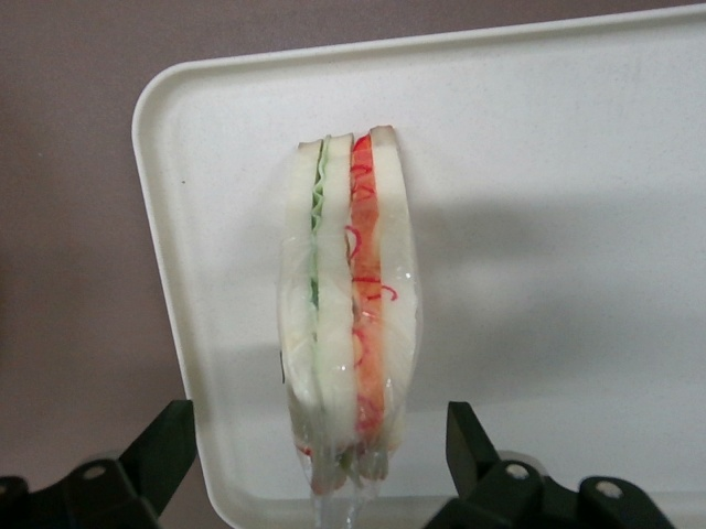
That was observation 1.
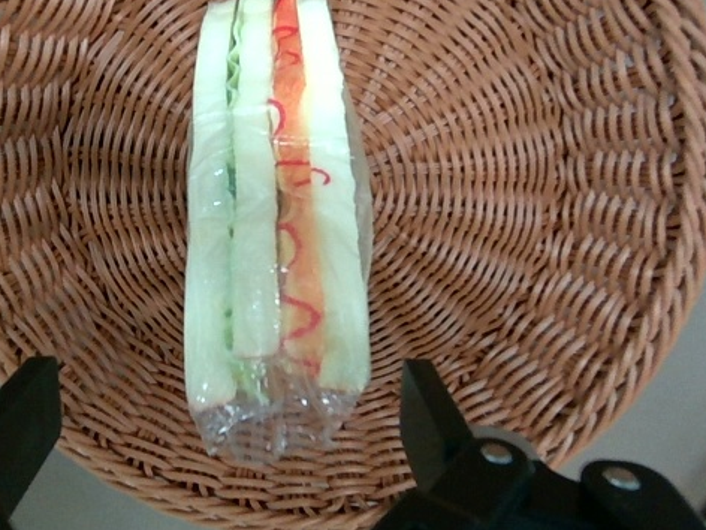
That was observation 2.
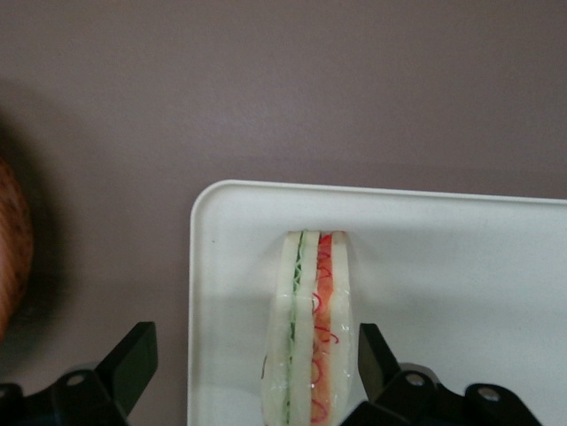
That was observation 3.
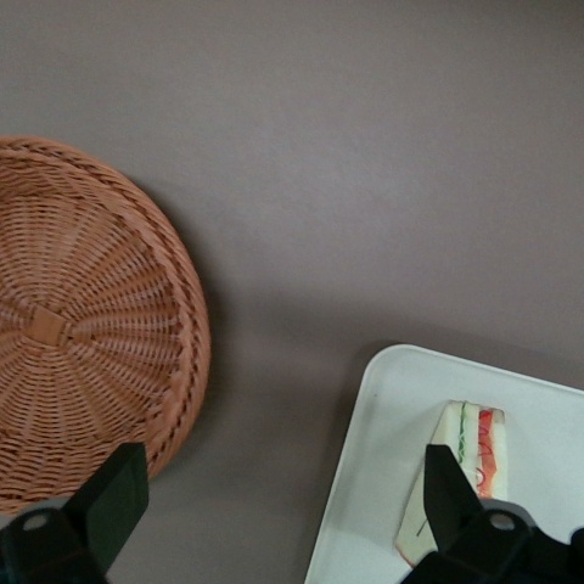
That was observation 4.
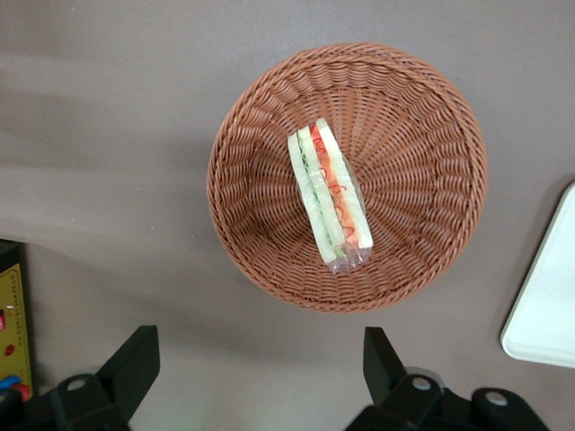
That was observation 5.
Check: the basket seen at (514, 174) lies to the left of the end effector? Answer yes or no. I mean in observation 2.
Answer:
No.
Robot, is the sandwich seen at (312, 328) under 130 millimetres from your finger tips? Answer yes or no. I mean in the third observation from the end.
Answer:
Yes.
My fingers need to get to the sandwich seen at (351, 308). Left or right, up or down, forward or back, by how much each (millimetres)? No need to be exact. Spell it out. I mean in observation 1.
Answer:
Ten millimetres right, then forty millimetres up, then four millimetres back.
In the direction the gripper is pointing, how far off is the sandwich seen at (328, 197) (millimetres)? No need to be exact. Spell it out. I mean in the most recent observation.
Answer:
One hundred seventy-one millimetres.
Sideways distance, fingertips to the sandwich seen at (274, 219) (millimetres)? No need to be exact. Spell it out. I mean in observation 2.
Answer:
Eleven millimetres right.
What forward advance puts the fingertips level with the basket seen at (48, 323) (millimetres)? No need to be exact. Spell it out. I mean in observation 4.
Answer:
Two hundred thirty-two millimetres.
